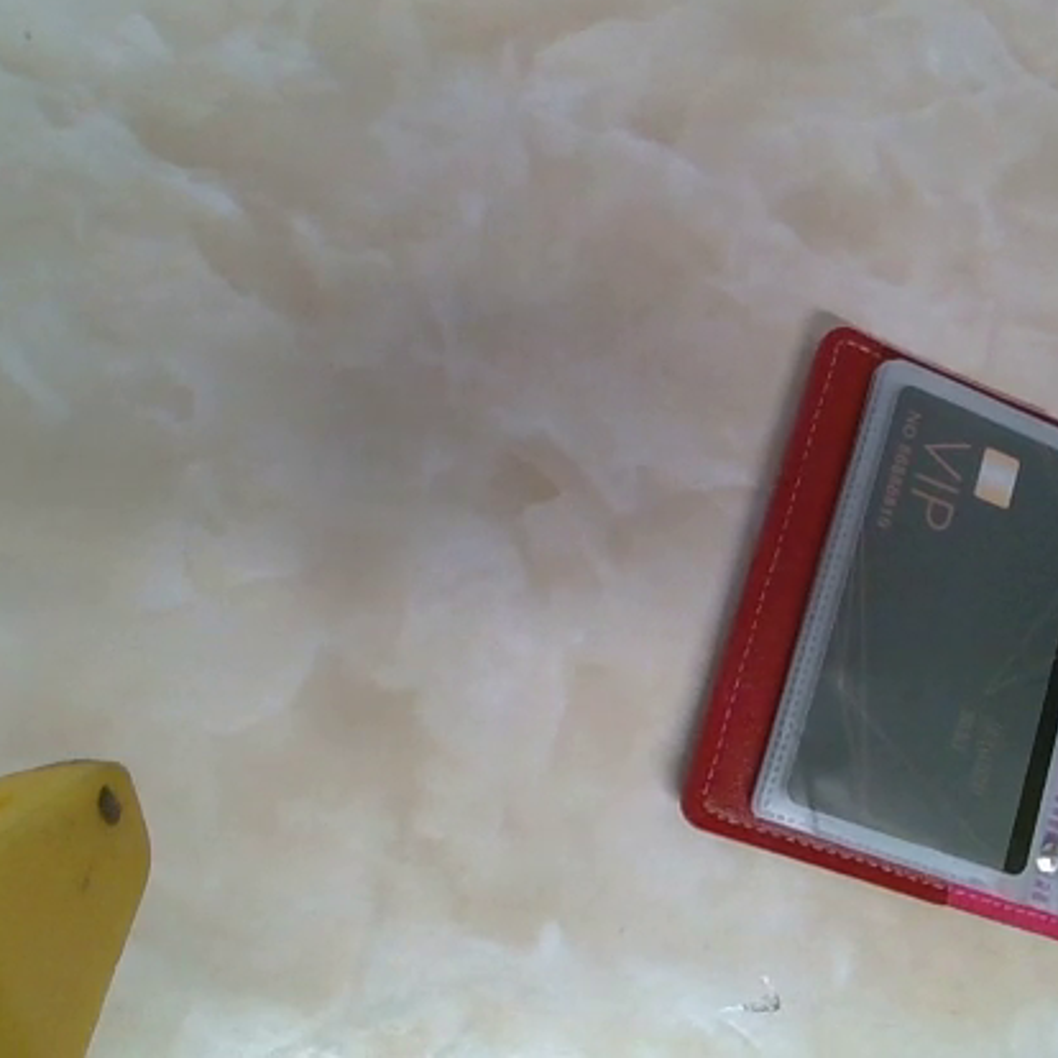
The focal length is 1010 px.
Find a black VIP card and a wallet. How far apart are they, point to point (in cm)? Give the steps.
Black VIP card: at (934, 719), depth ≈ 19.6 cm
Wallet: at (1005, 624), depth ≈ 20.3 cm
Gap across the image ≈ 2.4 cm
Depth gap = 20.3 − 19.6 = 0.7 cm
Total distance = √(gap across the image² + depth gap²) = √(2.4² + 0.7²) = 2.5 cm
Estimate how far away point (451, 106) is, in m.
0.20
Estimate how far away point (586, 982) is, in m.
0.18
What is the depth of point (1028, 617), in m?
0.20
